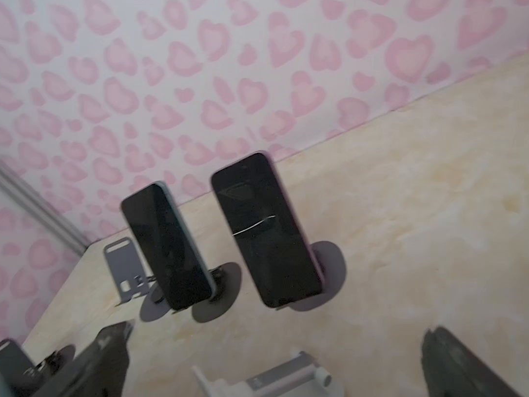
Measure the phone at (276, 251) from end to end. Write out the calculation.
Physical size ~ 14.4 cm
Opposite edges: (236, 162), (298, 300)
Apparent size = sqrt((298 - 236)**2 + (300 - 162)**2) = 151 px
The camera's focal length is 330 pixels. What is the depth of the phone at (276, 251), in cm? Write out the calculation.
Distance from the camera = focal length * physical size / apparent size = 330 * 14.4 / 151 = 31.5 cm
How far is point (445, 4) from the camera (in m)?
0.48
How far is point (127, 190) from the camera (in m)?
0.78
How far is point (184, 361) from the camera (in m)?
0.40
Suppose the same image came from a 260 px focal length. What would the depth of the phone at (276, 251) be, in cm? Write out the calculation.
Distance from the camera = focal length * physical size / apparent size = 260 * 14.4 / 151 = 24.8 cm
